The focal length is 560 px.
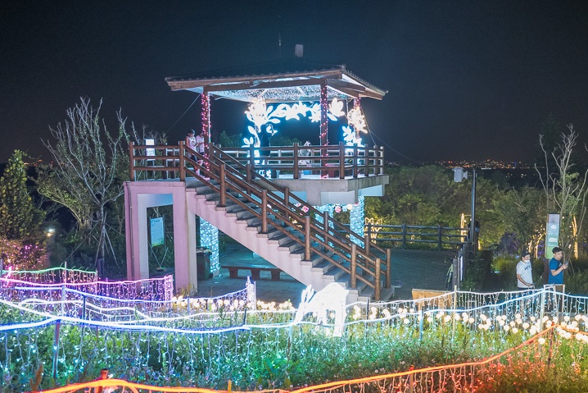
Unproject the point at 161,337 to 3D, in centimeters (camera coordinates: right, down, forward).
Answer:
(-161, 172, 681)

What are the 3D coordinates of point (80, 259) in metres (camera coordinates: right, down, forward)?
(-6.12, 1.82, 16.15)

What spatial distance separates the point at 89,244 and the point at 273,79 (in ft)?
25.6

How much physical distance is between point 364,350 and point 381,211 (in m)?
19.5

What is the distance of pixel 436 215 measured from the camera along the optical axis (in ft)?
81.9

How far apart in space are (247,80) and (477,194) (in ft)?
52.6

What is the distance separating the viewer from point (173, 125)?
1803cm

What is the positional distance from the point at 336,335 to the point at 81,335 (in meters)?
3.27

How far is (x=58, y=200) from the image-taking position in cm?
1791

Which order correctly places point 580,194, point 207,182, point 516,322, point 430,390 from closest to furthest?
point 430,390
point 516,322
point 207,182
point 580,194

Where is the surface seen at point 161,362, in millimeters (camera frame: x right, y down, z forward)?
(-1498, 1877, 6308)

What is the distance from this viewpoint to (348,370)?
5.82m

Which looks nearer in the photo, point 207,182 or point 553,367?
point 553,367

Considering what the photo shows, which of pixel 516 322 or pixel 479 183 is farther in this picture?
pixel 479 183

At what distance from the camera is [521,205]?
64.7 feet

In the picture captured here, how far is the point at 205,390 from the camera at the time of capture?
393 centimetres

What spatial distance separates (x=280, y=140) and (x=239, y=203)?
12114 millimetres

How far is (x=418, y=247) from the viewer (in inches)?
801

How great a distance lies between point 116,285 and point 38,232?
4.39 m

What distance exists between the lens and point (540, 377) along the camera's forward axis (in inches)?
213

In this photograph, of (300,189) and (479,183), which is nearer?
(300,189)

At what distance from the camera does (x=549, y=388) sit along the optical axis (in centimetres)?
523

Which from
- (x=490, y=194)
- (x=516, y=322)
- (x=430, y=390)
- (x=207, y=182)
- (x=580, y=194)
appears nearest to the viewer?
(x=430, y=390)
